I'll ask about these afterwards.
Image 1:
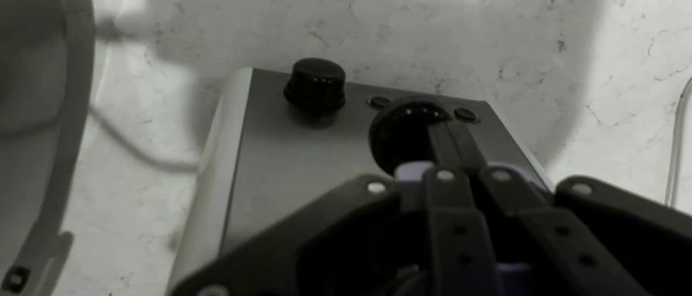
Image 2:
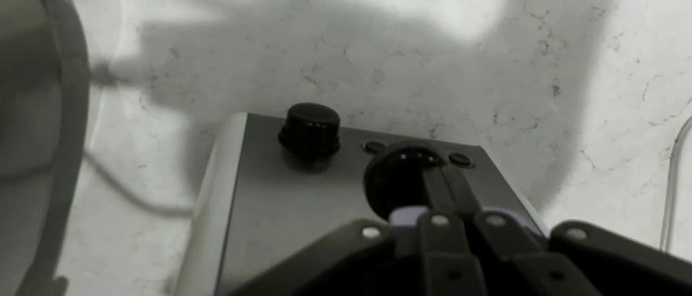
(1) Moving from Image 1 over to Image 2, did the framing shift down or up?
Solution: Up.
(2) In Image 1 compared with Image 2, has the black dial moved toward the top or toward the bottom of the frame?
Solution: Toward the top.
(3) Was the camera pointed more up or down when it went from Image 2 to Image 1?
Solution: Down.
